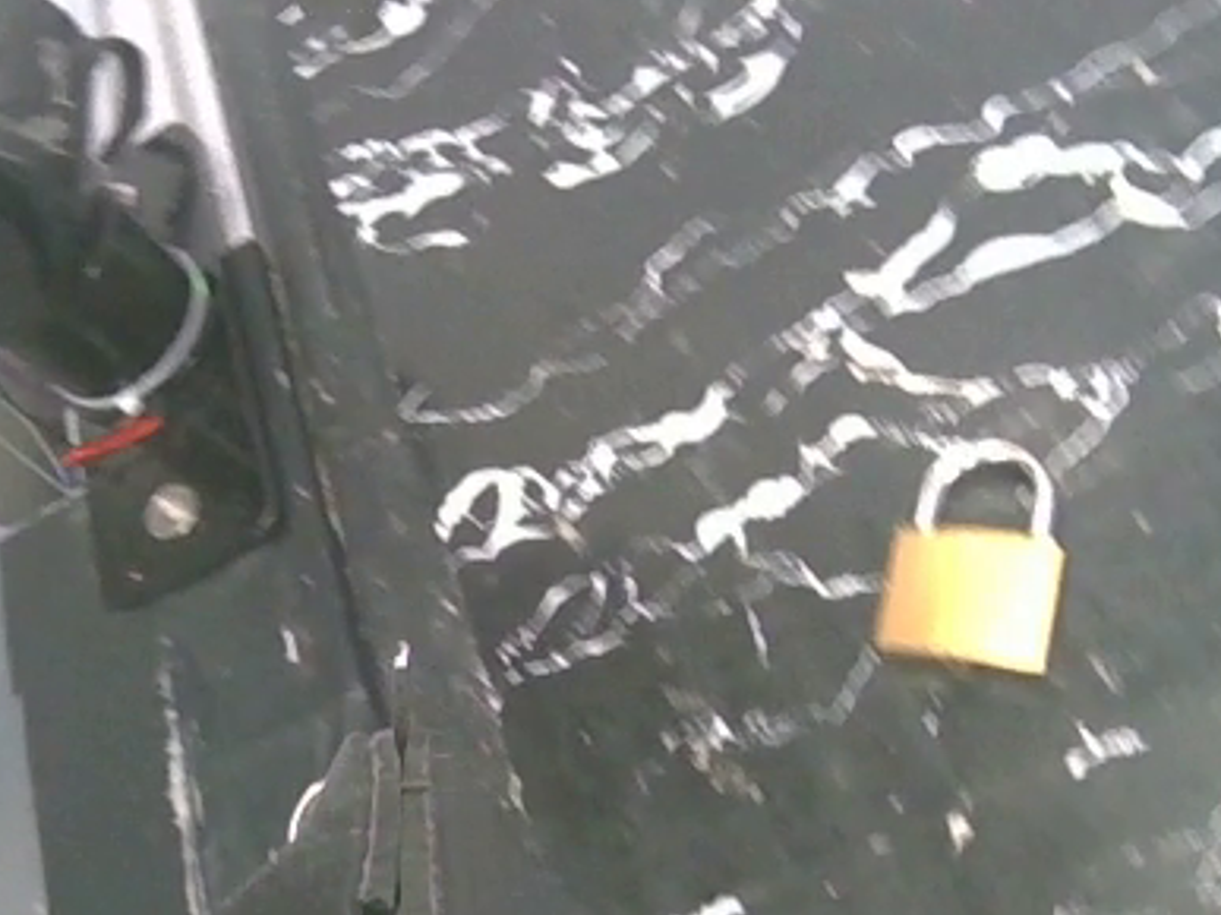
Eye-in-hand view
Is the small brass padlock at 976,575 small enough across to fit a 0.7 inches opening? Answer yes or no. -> no
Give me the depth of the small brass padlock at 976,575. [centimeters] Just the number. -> 31.0
